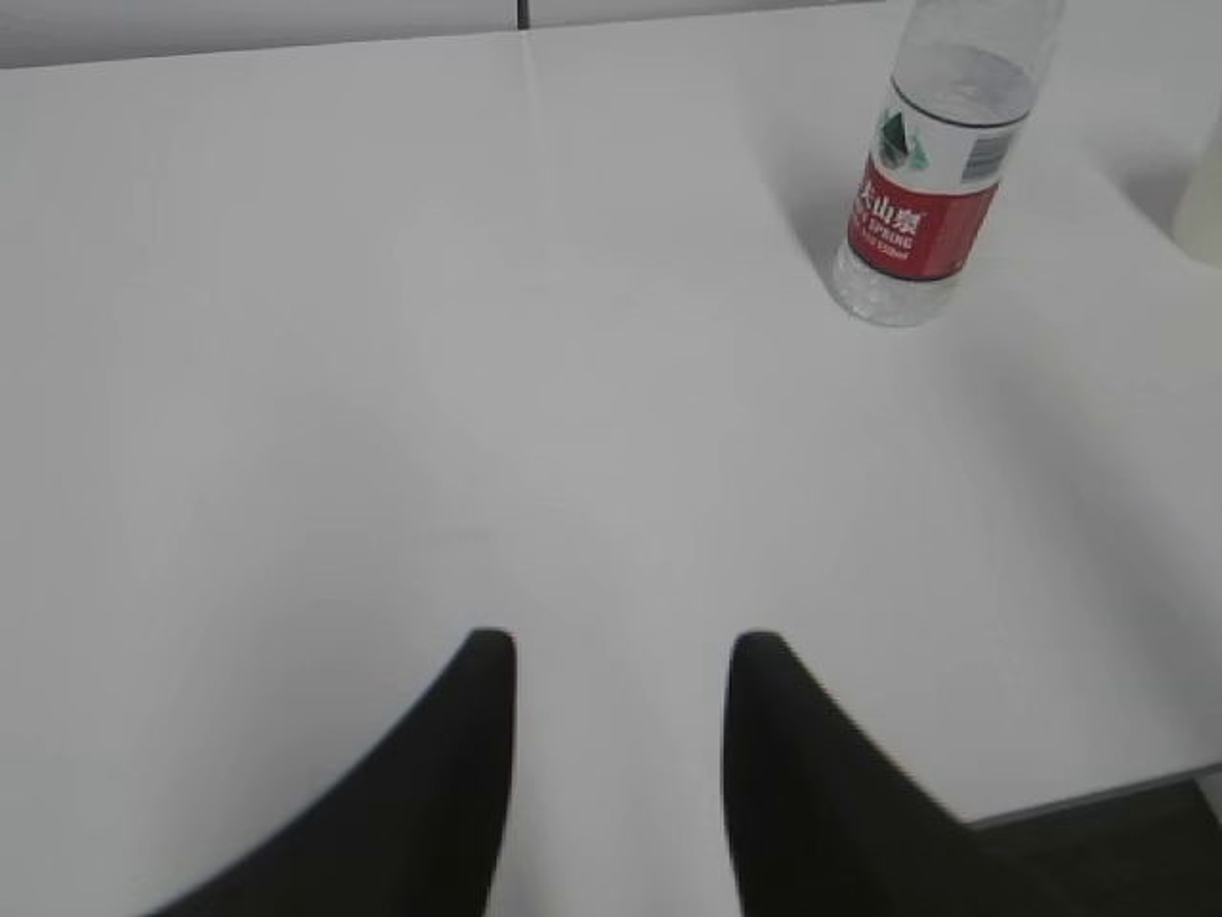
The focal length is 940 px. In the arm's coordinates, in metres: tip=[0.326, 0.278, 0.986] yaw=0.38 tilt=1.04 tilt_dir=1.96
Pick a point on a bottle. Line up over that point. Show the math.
Bottle: at (934, 188)
Going straight down, the gripper lands: below the image
Error right in the image ~ 0.134 m
Error up in the image ~ 0.289 m
Image right, in the arm's axes = (cos(yaw), sin(yaw)) = (cos(0.38), sin(0.38)) = (0.929, 0.371)
Image up, in the arm's axes = (-sin(yaw), cos(yaw)) = (-0.371, 0.929)
Move = error right * image right + error up * image up = 0.134 * (0.929, 0.371) + 0.289 * (-0.371, 0.929) = (0.017, 0.318) m
Target = tip + move = (0.326, 0.278) + (0.017, 0.318) = (0.343, 0.596) m
Distance to move = sqrt(0.017**2 + 0.318**2) = 0.318 m
Lined up before the move (within 0.02 m)? 0.318 >= 0.02, so no
